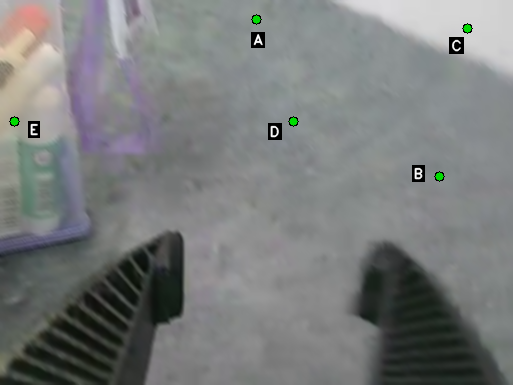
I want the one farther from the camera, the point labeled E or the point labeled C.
the point labeled C
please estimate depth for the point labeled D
around 39.6 cm
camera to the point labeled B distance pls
around 39.9 cm
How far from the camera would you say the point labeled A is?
around 45.1 cm
